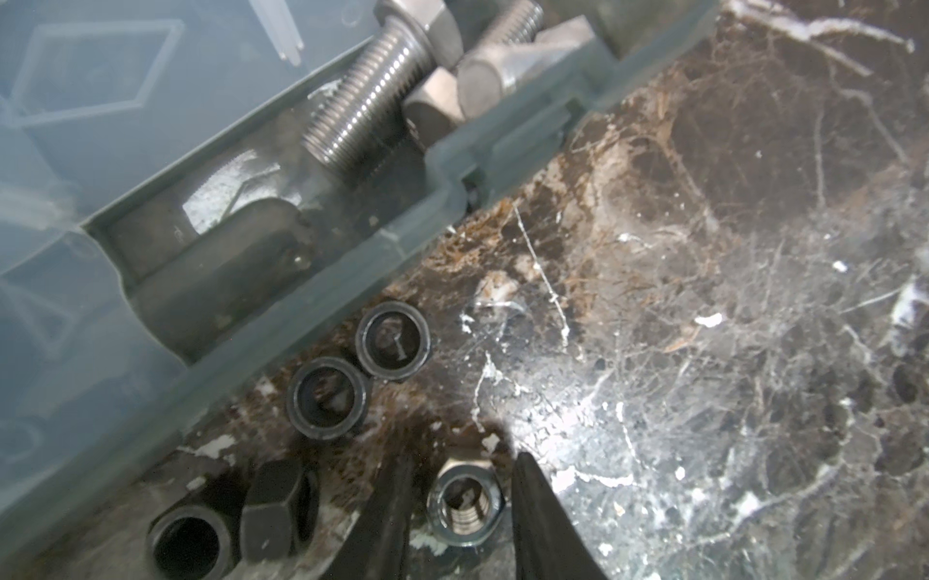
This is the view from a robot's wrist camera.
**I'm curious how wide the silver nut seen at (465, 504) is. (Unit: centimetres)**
2.3 cm.

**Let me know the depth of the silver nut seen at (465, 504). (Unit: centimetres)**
10.0 cm.

